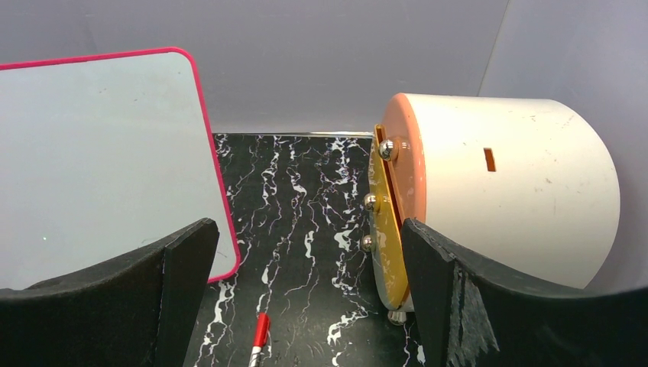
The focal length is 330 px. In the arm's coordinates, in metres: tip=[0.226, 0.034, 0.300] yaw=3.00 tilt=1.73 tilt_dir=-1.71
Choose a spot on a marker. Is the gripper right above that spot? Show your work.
Marker: at (264, 320)
Going straight down, the gripper lands: below the image
Error right in the image: about -0.069 m
Error up in the image: about 0.101 m
Image right, in the arm's axes = (cos(yaw), sin(yaw)) = (cos(3.00), sin(3.00)) = (-0.990, 0.141)
Image up, in the arm's axes = (-sin(yaw), cos(yaw)) = (-0.141, -0.990)
Move = error right * image right + error up * image up = -0.069 * (-0.990, 0.141) + 0.101 * (-0.141, -0.990) = (0.054, -0.110) m
Goal = tip + move = (0.226, 0.034) + (0.054, -0.110) = (0.280, -0.076) m
Distance to move = sqrt(0.054^2 + (-0.110)^2) = 0.123 m
Lined up (within 0.02 m)? 0.123 >= 0.02, so no
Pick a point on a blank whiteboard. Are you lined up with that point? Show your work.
Blank whiteboard: at (111, 180)
Going straight down, the gripper lands: below the image
Error right in the image: about -0.227 m
Error up in the image: about 0.180 m
Image right, in the arm's axes = (cos(yaw), sin(yaw)) = (cos(3.00), sin(3.00)) = (-0.990, 0.141)
Image up, in the arm's axes = (-sin(yaw), cos(yaw)) = (-0.141, -0.990)
Move = error right * image right + error up * image up = -0.227 * (-0.990, 0.141) + 0.180 * (-0.141, -0.990) = (0.199, -0.210) m
Goal = tip + move = (0.226, 0.034) + (0.199, -0.210) = (0.425, -0.176) m
Distance to move = sqrt(0.199^2 + (-0.210)^2) = 0.289 m
Lined up (within 0.02 m)? 0.289 >= 0.02, so no
